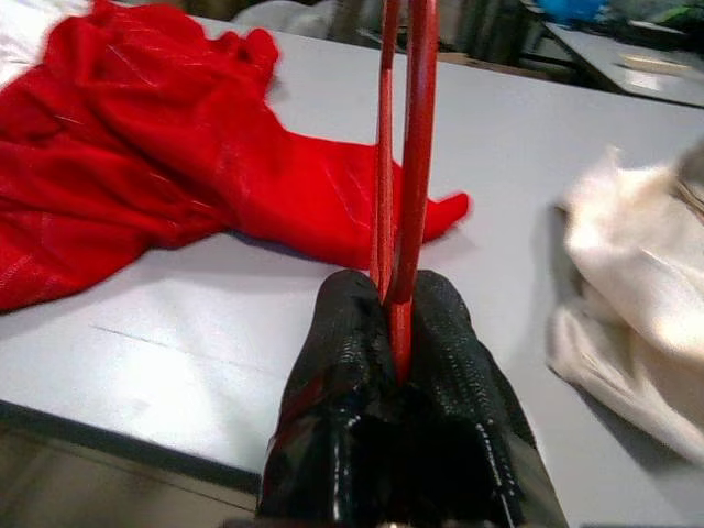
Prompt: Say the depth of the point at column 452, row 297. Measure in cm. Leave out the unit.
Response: 7.7

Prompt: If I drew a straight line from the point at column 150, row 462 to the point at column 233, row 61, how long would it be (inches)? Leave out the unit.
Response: 14.7

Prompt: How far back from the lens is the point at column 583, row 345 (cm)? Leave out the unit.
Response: 20.3

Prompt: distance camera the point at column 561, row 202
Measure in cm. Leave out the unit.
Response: 34.3

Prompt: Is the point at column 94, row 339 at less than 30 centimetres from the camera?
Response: Yes.

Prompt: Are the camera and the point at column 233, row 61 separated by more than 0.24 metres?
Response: Yes.

